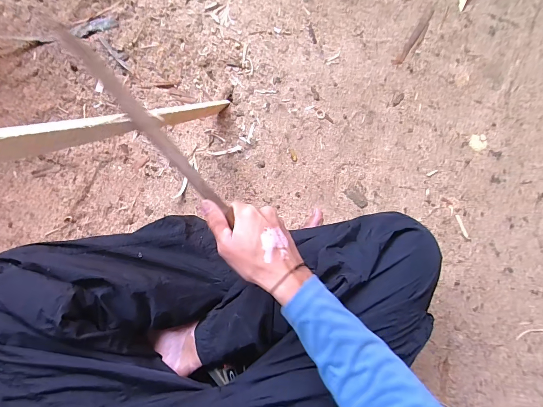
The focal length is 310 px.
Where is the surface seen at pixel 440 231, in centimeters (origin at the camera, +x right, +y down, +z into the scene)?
(36.2, 6.1, 69.1)

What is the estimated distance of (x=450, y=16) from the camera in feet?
2.495

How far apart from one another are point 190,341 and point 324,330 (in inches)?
11.26

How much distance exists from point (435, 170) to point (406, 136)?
0.099m

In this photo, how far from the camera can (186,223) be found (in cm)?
54.2

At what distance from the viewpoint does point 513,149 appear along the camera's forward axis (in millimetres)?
734

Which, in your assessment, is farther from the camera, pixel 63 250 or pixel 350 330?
pixel 63 250

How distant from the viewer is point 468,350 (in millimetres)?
662

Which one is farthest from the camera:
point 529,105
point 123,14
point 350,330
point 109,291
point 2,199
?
point 529,105

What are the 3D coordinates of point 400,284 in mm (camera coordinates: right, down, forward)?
(166, 105, 411)

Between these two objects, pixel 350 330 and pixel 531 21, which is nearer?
pixel 350 330

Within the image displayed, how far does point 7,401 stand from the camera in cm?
36.8

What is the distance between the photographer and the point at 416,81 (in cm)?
73.7

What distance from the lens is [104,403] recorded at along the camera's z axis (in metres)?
0.393

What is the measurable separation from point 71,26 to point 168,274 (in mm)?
594

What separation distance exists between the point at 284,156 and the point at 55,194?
46.5cm

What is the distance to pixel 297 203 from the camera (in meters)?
0.636

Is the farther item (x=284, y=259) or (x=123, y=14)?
(x=123, y=14)

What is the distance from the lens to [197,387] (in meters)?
0.444

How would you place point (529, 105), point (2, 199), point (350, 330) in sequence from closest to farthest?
1. point (350, 330)
2. point (2, 199)
3. point (529, 105)

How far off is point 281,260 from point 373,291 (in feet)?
0.480

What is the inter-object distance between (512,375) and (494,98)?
1.966ft

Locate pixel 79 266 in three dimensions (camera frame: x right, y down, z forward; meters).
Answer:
(-0.273, 0.090, 0.420)
